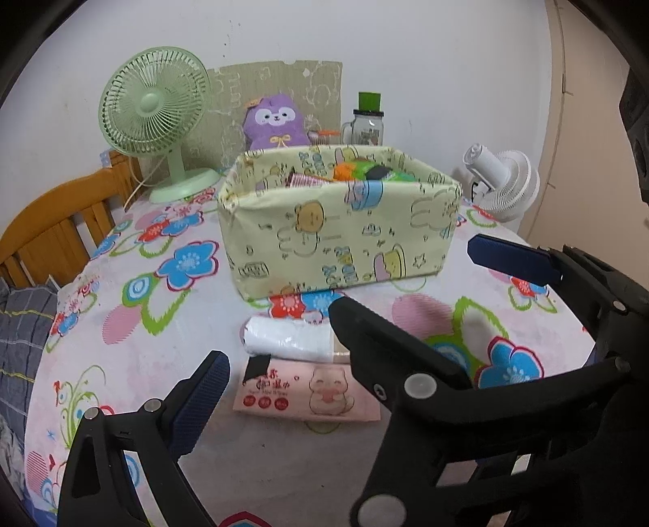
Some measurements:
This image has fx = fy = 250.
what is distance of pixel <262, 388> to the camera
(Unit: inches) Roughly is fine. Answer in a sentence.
From the lens, pixel <262, 388> is about 6 in away.
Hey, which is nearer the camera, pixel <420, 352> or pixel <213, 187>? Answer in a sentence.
Comparing how far pixel <420, 352> and pixel <213, 187> are from the camera, the nearer is pixel <420, 352>.
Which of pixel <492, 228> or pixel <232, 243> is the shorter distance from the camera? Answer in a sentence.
Comparing pixel <492, 228> and pixel <232, 243>, the smaller distance from the camera belongs to pixel <232, 243>.
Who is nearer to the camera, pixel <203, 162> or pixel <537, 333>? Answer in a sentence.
Measured from the camera, the closer of pixel <203, 162> and pixel <537, 333> is pixel <537, 333>.
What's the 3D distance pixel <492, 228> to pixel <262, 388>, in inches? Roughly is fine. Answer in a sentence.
Between pixel <492, 228> and pixel <262, 388>, the distance is 16 in.
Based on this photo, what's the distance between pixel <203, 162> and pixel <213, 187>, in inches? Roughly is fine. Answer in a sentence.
In the real scene, pixel <203, 162> and pixel <213, 187> are separated by 7 in, point to point.
